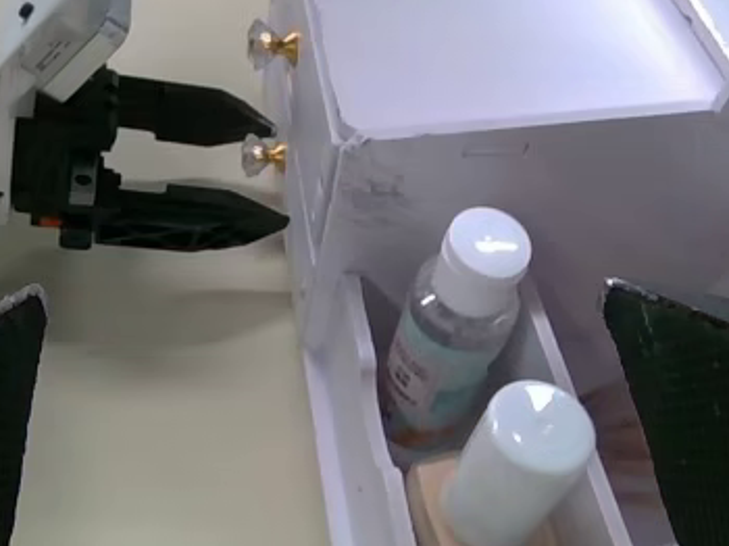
Would a robot be mistaken if it reported that the bottle at column 459, row 315 appears right of the gold knob in the camera image? Answer: No
If a level laser beam moves upward across the image from its bottom, which of the gold knob or the bottle at column 459, row 315 does it cross first? Answer: The bottle
To move the white cap at column 484, row 261 away from the middle of the image, do I slide it left or right? Answer: Right
If a robot mixed up left and right and fetched what it thought was the left one of the gold knob and the white cap at column 484, row 261 in this image, which would it bring, the white cap at column 484, row 261 or the gold knob? Answer: The white cap
